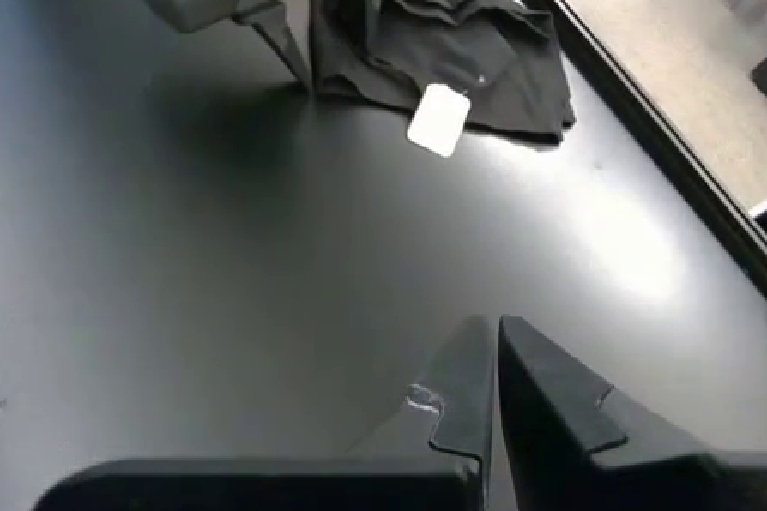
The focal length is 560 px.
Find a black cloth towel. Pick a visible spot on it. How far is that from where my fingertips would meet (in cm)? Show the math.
Where the fingertips would meet: at (506, 343), depth: about 10.9 cm
Black cloth towel: at (417, 30), depth: about 44.3 cm
Forward = object depth - fingertip depth = 44.3 - 10.9 = 33.4 cm
Right of the fingertips: about -3.8 cm
Down from the fingertips: about -19.2 cm
Distance = sqrt(forward^2 + right^2 + down^2) = sqrt(33.4^2 + (-3.8)^2 + (-19.2)^2) = 38.7 cm
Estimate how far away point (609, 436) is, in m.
0.063
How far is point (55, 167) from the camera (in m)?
0.301
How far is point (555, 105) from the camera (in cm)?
47.6
